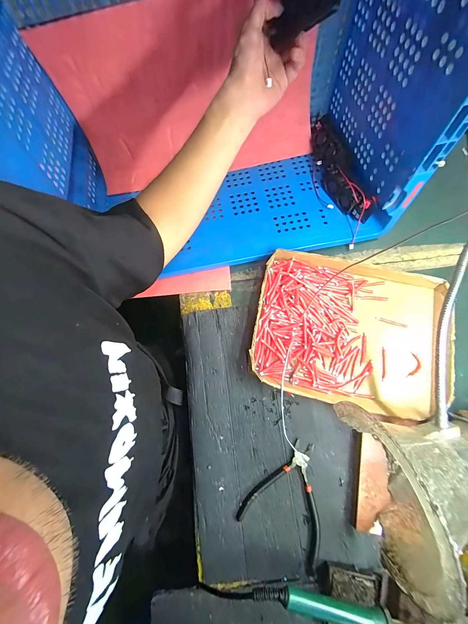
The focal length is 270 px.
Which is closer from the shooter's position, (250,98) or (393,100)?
(250,98)

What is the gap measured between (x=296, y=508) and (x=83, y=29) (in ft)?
2.567

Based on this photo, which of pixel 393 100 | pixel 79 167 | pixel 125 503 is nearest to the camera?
pixel 125 503

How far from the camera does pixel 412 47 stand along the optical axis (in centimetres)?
34.6

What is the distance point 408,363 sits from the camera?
18.19 inches

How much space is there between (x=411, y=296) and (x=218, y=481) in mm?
459

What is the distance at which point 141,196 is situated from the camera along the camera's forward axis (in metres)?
0.377

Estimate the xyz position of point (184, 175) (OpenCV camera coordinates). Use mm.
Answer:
(-67, -186, 367)

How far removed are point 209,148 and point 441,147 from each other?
30.6 centimetres

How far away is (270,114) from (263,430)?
61.1 cm

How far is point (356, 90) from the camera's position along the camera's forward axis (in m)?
0.473

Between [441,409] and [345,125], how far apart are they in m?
0.525

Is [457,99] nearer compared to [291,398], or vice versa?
[457,99]

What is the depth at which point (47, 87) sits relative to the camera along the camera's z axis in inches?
17.20

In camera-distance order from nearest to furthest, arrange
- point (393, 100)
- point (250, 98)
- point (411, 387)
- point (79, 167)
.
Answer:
point (250, 98) → point (393, 100) → point (411, 387) → point (79, 167)

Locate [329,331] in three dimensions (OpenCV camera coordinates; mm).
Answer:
(163, 33, 458)

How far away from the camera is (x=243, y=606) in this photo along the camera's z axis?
1.221 feet

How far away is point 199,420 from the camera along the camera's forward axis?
44.6 cm

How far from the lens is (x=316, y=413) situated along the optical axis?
1.462ft

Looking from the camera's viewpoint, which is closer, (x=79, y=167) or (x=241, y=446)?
(x=241, y=446)

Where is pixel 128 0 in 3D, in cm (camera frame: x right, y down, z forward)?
(-15.3, -45.4, 39.1)

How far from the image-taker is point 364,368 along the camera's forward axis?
1.493ft

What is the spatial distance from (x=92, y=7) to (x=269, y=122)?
329 millimetres
